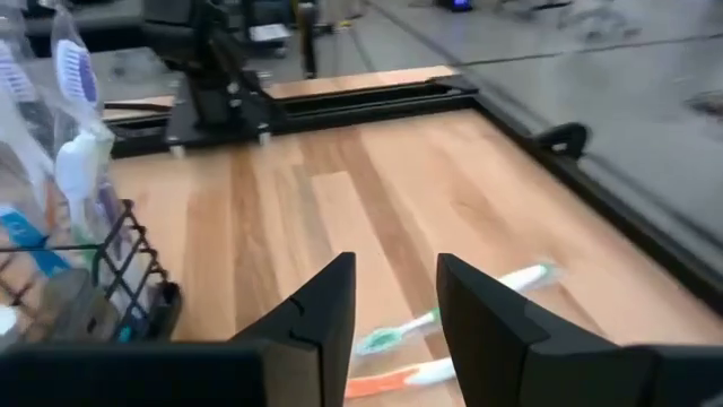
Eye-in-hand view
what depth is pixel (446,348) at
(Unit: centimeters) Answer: 26 centimeters.
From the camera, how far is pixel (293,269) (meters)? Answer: 0.32 meters.
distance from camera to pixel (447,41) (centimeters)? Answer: 358 centimeters.
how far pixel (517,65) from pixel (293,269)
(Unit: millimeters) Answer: 3386 millimeters.
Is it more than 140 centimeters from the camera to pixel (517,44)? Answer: Yes.
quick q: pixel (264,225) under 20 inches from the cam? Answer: Yes.
